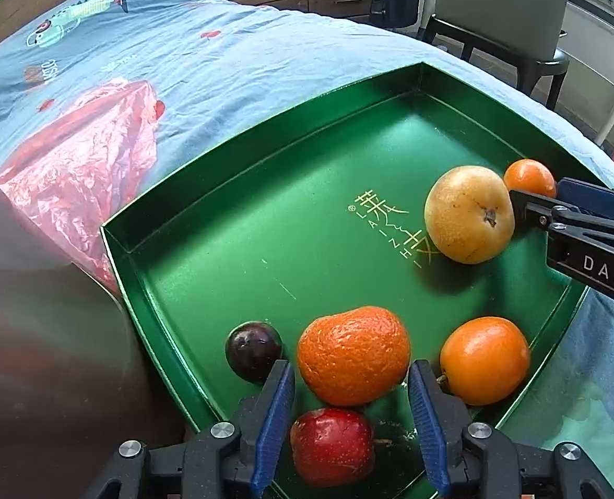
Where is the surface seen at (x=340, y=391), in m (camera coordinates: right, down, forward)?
(0.011, 0.051, 0.107)

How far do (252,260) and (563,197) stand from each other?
8.19 inches

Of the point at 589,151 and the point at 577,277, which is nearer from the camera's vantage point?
the point at 577,277

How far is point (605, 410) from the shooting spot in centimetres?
10.5

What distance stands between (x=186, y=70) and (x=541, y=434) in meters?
0.51

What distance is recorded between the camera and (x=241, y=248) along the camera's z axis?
18.9 centimetres

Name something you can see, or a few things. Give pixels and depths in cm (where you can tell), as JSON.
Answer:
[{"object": "big steel pot", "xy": [8, 326]}, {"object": "red apple", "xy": [332, 446], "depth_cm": 10.1}, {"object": "rough-skinned mandarin", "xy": [355, 355], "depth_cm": 10.7}, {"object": "dark plum", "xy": [253, 351], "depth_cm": 13.2}, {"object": "red plastic bag", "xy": [81, 164]}, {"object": "small orange", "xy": [485, 360], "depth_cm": 10.9}]

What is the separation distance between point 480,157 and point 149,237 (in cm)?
25.0

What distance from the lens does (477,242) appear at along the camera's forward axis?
14.2cm

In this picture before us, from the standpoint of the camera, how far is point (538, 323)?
14.4 cm

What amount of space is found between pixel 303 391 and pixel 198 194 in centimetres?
14.5

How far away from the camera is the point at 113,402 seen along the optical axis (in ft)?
0.32

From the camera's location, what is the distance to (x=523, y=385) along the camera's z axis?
103 mm

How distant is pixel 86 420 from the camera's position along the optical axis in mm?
80

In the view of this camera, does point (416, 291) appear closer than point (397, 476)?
No

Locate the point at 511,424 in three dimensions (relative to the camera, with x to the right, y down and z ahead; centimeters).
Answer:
(10.0, 8.5, 11.6)

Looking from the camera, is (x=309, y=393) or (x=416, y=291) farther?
(x=416, y=291)

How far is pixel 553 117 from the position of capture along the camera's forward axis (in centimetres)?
26.9
